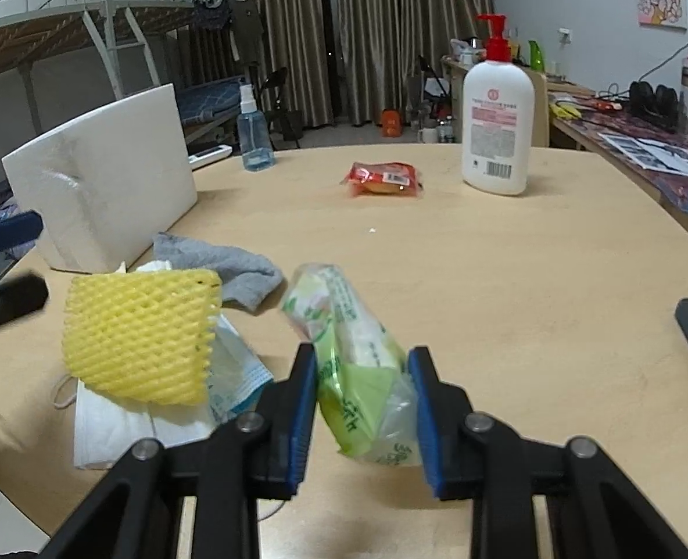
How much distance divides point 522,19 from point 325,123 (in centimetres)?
225.2

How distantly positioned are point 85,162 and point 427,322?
32.0 cm

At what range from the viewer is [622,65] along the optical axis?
3.025 ft

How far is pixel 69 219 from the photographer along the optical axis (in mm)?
275

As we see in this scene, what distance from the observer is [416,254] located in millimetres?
289

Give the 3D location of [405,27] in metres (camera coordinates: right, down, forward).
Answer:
(0.559, -2.418, 2.761)

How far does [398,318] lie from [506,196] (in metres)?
0.223

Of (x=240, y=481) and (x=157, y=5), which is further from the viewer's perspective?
(x=157, y=5)

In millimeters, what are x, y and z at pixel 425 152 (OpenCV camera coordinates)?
(118, -185, 487)

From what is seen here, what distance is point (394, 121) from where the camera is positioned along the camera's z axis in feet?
9.858

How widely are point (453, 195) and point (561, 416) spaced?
27.0 cm

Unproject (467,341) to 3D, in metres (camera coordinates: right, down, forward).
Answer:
(0.076, 0.039, 0.210)

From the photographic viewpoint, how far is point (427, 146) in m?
0.512

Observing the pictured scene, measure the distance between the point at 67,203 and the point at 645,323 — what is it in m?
0.505

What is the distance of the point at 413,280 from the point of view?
0.262 meters

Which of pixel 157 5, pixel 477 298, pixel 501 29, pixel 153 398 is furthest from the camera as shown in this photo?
pixel 157 5

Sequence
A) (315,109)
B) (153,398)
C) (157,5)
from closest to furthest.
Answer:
(153,398) < (157,5) < (315,109)

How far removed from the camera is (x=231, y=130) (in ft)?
10.198

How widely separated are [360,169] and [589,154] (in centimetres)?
41.0

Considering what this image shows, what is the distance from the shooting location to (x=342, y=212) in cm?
35.9

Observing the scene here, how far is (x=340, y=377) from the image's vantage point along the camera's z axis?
107mm

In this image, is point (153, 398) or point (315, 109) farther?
point (315, 109)

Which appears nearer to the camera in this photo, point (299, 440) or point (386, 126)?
point (299, 440)
